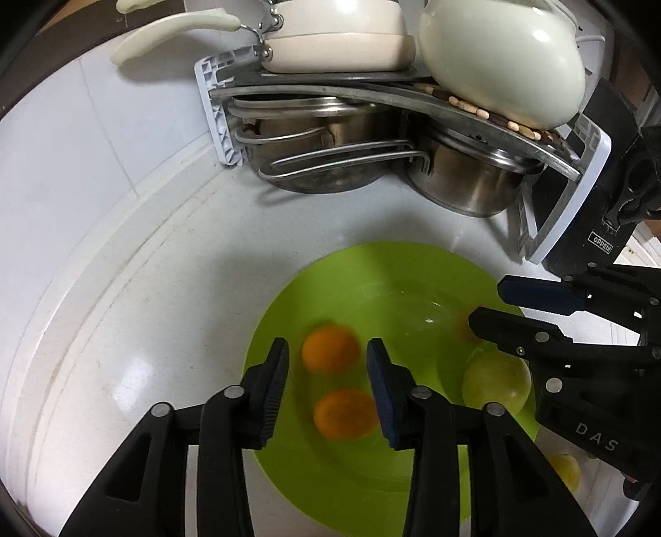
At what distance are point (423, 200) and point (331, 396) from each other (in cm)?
23.1

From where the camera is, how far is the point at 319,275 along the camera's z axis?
0.626ft

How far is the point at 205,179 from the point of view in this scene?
0.296 meters

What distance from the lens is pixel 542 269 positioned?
20.8 centimetres

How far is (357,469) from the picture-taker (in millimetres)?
125

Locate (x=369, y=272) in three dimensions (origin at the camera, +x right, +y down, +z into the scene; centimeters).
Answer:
(3.3, -0.6, 19.6)

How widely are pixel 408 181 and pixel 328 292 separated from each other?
19.3 centimetres

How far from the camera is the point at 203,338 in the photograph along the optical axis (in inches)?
7.25

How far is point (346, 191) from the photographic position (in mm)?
276

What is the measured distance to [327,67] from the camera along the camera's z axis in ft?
0.546

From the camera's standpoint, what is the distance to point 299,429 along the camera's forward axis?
0.137m

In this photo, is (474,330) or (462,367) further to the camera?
(462,367)

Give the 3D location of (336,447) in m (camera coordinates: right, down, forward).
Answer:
(0.006, 0.104, 0.134)

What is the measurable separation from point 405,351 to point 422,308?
0.124ft

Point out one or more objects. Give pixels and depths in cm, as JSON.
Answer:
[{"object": "yellow-green fruit", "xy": [495, 382], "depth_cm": 11.4}, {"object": "white counter", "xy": [143, 331], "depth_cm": 18.6}]

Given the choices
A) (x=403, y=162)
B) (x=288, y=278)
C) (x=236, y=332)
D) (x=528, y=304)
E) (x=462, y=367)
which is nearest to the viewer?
(x=528, y=304)

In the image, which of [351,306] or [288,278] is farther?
[288,278]

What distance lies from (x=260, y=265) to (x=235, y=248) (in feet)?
0.119
